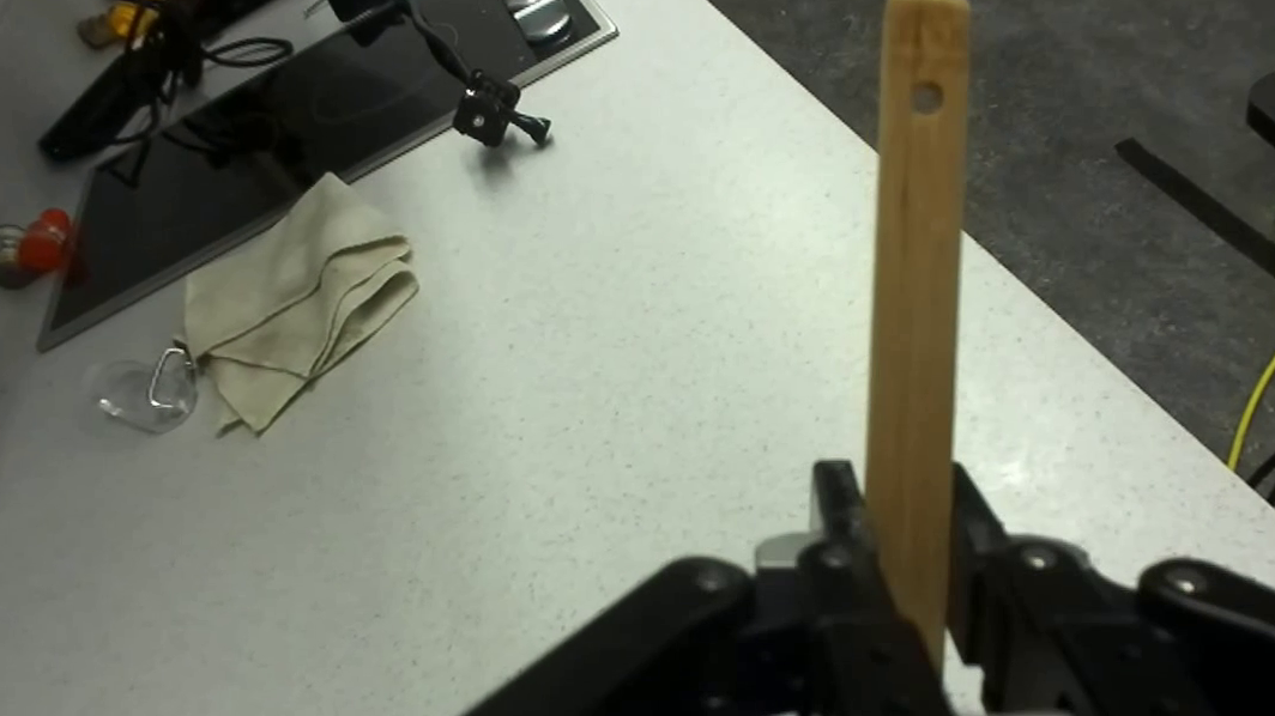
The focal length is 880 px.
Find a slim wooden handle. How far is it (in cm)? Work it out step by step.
Location: (923, 108)
Edges: (873, 329), (957, 332)
Span in the image = √((957 - 873)² + (332 - 329)²) = 84 px
Real span ≈ 1.3 cm
Depth = focal length · real span / span in the image = 880 · 1.3 / 84 = 13.6 cm
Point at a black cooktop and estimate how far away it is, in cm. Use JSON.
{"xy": [352, 102], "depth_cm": 75.4}
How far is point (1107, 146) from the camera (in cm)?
168.0
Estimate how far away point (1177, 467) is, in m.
0.31
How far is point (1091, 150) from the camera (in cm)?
168.6
